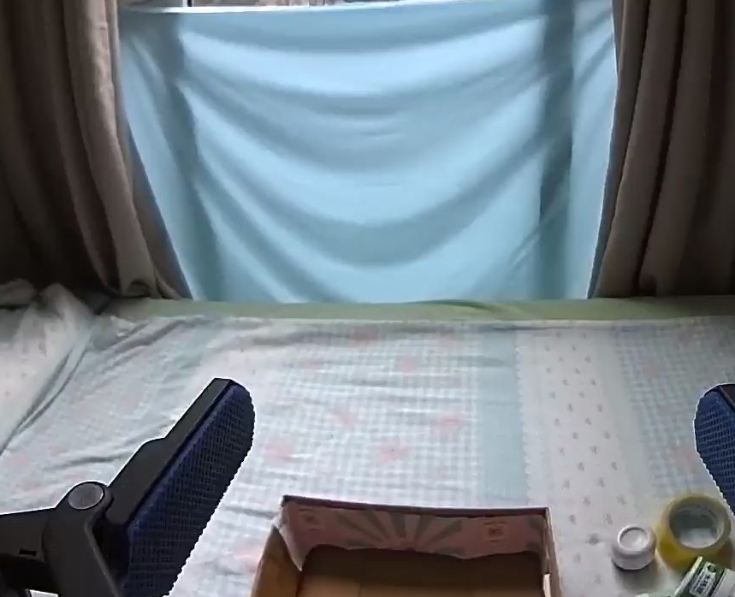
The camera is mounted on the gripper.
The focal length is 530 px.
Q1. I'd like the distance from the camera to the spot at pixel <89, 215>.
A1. 115.3 cm

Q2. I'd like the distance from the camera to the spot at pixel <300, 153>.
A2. 121.6 cm

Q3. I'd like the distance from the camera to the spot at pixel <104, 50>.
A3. 98.2 cm

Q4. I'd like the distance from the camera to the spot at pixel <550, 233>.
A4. 118.8 cm

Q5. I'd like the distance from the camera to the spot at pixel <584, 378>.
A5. 83.0 cm

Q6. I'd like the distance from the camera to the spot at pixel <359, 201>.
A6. 124.3 cm

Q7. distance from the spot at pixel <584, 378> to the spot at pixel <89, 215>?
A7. 114.8 cm

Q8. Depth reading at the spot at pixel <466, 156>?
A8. 113.8 cm

